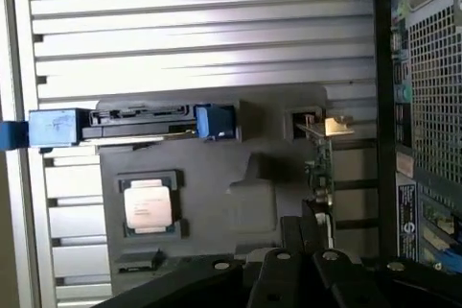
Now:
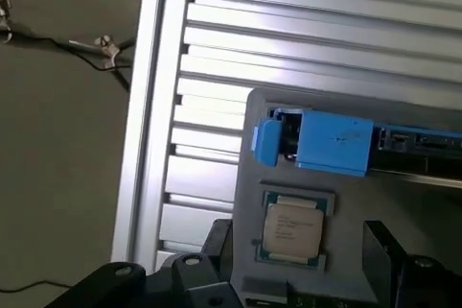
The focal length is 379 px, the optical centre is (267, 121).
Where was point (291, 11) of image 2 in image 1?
[118, 33]
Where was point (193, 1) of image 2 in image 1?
[38, 40]
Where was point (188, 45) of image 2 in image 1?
[45, 76]
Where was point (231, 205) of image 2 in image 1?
[103, 198]
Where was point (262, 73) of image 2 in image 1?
[104, 87]
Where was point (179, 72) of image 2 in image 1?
[39, 99]
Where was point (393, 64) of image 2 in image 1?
[207, 59]
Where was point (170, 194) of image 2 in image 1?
[53, 199]
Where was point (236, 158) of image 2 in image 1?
[98, 159]
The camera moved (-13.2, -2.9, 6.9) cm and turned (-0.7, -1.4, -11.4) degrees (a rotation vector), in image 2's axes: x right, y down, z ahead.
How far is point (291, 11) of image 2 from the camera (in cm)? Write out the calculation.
Match in image 1: (118, 33)
Lens distortion: small
Without the rotation = (118, 33) rotated by (0.7, 1.4, 11.4) degrees = (149, 2)
Disparity in x = 149 − 291 = -142 px
Pixels from centre = 149 − 267 = -118 px
Depth = (focal length × move right − pixels from centre × move ahead) / disparity = (379 × (-13.2) − (-118) × 6.9) / (-142) = (-5002.8 − (-814.2)) / (-142) = -4188.6 / (-142) = 29.5 cm
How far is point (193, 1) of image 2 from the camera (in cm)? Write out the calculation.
Match in image 1: (38, 40)
Lens distortion: small
Without the rotation = (38, 40) rotated by (0.7, 1.4, 11.4) degrees = (70, -6)
Disparity in x = 70 − 193 = -123 px
Pixels from centre = 70 − 267 = -197 px
Depth = (focal length × move right − pixels from centre × move ahead) / disparity = (379 × (-13.2) − (-197) × 6.9) / (-123) = (-5002.8 − (-1359.3)) / (-123) = -3643.5 / (-123) = 29.6 cm
